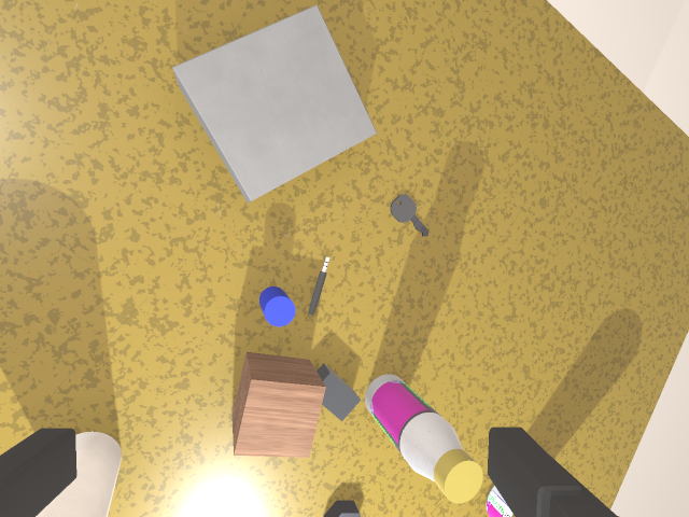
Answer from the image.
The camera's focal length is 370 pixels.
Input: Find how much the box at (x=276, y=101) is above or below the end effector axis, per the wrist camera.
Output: up: 14.6 cm
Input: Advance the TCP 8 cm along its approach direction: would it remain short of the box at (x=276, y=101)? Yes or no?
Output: yes
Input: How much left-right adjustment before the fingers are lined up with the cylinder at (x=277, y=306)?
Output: left: 3.0 cm
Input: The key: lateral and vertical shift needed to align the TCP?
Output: right: 8.1 cm / up: 7.2 cm
